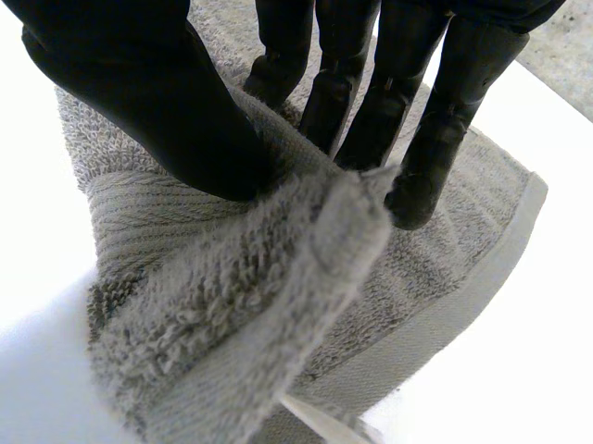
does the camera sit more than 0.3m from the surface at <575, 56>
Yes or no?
yes
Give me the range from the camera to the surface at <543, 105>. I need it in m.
0.488m
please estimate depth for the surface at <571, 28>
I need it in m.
0.511m
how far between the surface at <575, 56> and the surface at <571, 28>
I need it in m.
0.040m
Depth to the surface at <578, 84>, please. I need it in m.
0.528m
